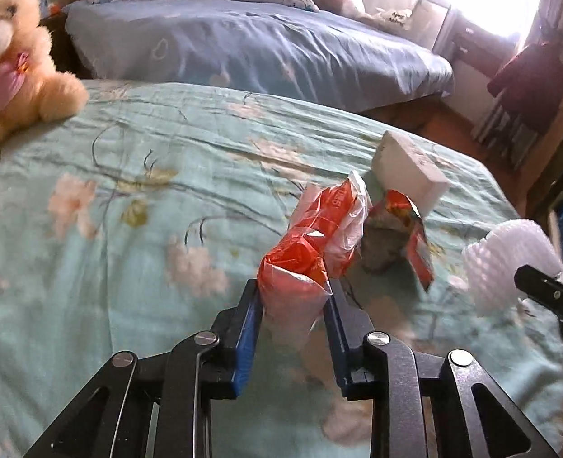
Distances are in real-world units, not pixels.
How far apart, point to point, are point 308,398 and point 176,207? ~15.5 centimetres.
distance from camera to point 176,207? ~19.6 centimetres.
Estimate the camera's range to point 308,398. ~12.9 centimetres.
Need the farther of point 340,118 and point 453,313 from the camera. Point 340,118.
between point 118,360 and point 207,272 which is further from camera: Point 207,272.
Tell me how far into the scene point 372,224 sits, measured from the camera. ~17.9 centimetres.
